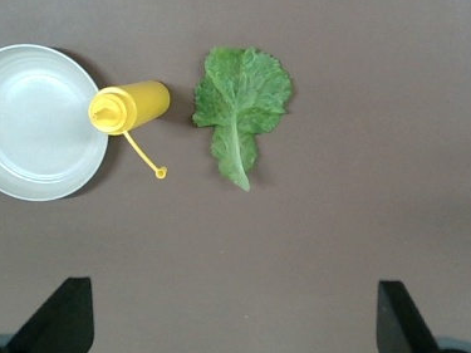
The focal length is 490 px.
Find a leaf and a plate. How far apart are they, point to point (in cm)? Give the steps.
Leaf: pixel (245, 87), depth ≈ 58.7 cm
Plate: pixel (27, 135), depth ≈ 62.3 cm
Offset across the image ≈ 29.0 cm
Depth offset = 62.3 − 58.7 = 3.6 cm
Distance = √(offset across the image² + depth offset²) = √(29.0² + 3.6²) = 29.2 cm
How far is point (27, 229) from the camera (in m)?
0.650
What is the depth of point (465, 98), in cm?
58.9
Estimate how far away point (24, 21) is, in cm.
61.0
